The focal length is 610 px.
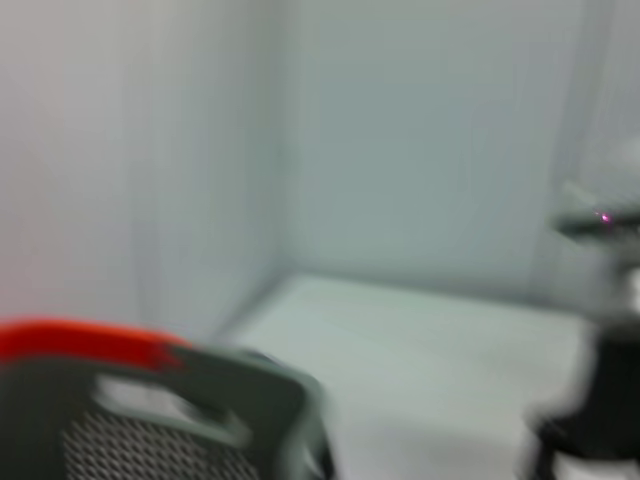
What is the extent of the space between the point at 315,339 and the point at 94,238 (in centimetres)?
28.8

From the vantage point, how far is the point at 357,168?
0.880 m

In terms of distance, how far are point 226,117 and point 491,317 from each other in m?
0.413

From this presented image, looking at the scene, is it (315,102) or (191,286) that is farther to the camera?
(315,102)

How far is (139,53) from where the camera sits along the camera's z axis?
22.36 inches

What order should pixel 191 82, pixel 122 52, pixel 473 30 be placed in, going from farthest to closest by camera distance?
pixel 473 30, pixel 191 82, pixel 122 52

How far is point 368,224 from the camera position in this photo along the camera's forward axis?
0.910 m

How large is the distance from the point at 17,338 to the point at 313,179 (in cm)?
56.1

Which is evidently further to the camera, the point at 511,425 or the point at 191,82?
the point at 191,82

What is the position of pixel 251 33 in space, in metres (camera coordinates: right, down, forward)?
(-0.081, -0.273, 0.794)

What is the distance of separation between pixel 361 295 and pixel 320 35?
354 millimetres

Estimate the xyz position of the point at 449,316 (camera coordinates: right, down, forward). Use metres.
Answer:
(0.171, 0.091, 0.767)

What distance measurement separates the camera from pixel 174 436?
0.409m

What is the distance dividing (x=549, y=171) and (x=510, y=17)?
0.665ft

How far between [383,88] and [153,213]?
0.373 meters

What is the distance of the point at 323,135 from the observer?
0.875 meters

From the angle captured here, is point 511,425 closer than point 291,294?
Yes

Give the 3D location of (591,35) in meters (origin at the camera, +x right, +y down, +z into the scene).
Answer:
(0.331, -0.249, 0.734)

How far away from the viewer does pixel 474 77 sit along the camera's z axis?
31.01 inches

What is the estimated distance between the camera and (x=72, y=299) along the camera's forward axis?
0.522 metres

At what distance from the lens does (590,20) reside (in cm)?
72.8

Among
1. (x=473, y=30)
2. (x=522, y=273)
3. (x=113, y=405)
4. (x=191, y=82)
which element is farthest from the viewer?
(x=522, y=273)

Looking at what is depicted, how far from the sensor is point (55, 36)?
1.521 feet
